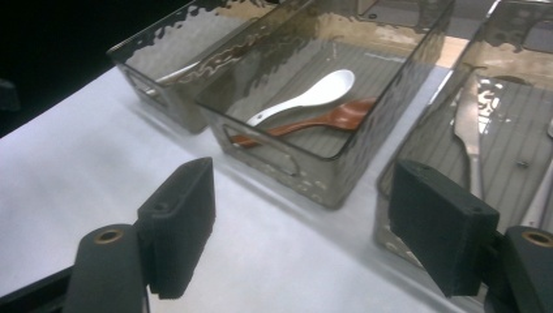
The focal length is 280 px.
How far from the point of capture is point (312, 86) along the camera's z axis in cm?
35.9

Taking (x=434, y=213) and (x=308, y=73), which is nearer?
(x=434, y=213)

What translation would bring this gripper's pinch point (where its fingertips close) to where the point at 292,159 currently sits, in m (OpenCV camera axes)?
(0.004, -0.004, 0.109)

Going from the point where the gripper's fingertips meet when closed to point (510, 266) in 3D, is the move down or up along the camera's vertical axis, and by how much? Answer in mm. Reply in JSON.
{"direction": "down", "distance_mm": 16}

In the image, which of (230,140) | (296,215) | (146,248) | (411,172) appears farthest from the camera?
(230,140)

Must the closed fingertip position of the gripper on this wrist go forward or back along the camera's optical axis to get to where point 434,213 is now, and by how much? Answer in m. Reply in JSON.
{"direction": "back", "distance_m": 0.036}

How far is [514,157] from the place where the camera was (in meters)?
0.25

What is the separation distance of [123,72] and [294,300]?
34.6cm

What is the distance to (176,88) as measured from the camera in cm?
29.8

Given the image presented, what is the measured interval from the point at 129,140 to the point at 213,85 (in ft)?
0.54

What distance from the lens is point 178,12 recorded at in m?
0.41

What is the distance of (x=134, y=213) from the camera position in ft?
0.96

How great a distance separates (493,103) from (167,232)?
34.2 centimetres

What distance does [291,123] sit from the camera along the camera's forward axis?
326 mm

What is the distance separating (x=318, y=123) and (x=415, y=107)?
107 millimetres

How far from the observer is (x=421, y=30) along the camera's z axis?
34.4 centimetres

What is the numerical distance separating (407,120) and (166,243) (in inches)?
11.44

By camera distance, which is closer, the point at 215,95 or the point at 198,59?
the point at 215,95

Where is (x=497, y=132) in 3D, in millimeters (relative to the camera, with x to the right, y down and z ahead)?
(211, -23, 267)

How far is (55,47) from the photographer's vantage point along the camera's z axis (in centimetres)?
47.5

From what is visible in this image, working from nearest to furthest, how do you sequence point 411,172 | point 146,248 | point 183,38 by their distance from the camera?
point 146,248 < point 411,172 < point 183,38

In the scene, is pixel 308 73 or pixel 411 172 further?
pixel 308 73

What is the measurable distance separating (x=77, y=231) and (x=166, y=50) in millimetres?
275

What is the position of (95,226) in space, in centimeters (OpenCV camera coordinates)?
(-18.8, 7.2, 29.3)

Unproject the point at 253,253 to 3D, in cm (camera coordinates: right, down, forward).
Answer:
(-1.9, 8.3, 24.3)

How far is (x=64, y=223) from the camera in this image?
0.30 meters

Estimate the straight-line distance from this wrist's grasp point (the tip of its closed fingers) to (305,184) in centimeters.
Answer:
13.3
